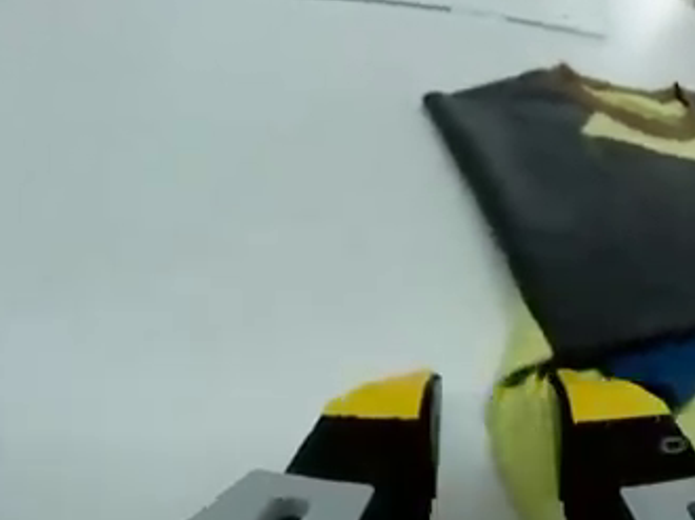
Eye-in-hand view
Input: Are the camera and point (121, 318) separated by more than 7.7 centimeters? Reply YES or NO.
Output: YES
